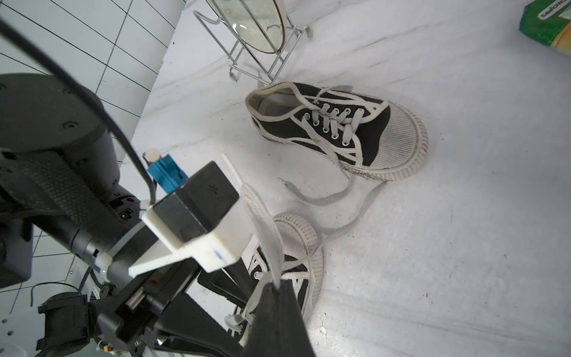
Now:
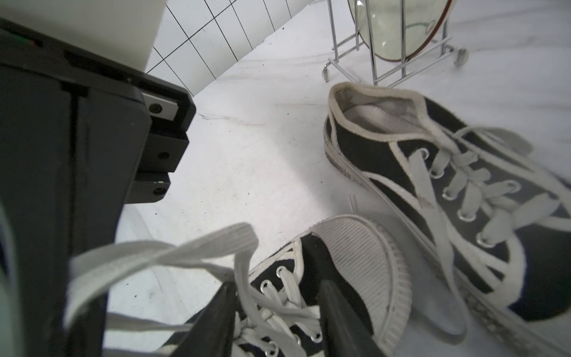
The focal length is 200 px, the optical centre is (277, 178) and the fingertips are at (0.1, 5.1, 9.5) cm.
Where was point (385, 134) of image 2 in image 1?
[286, 112]
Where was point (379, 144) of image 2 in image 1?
[286, 120]
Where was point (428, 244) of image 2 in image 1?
[328, 157]
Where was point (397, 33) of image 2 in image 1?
[263, 37]
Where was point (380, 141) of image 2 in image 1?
[285, 119]
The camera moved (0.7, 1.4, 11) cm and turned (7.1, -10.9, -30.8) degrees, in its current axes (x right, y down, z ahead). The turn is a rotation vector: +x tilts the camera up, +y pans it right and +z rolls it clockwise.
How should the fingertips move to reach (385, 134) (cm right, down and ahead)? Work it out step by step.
Match in image 1: (286, 112)
Lens distortion: small, but non-square pixels can throw off triangulation
Depth by eye ≈ 16.2 cm
Right of the camera ≈ 8.8 cm
Down from the camera ≈ -3.4 cm
From the fingertips = (right, down, depth) − fingertips = (8.8, -3.4, 16.2) − (0.1, 5.1, 9.5) = (8.7, -8.5, 6.7) cm
Is that point where the fingertips would close? no
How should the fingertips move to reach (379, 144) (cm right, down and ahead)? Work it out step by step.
Match in image 1: (286, 120)
Lens distortion: small, but non-square pixels can throw off triangulation
Depth by eye ≈ 16.0 cm
Right of the camera ≈ 8.1 cm
Down from the camera ≈ -2.5 cm
From the fingertips = (right, down, depth) − fingertips = (8.1, -2.5, 16.0) − (0.1, 5.1, 9.5) = (8.0, -7.6, 6.5) cm
Is that point where the fingertips would close? no
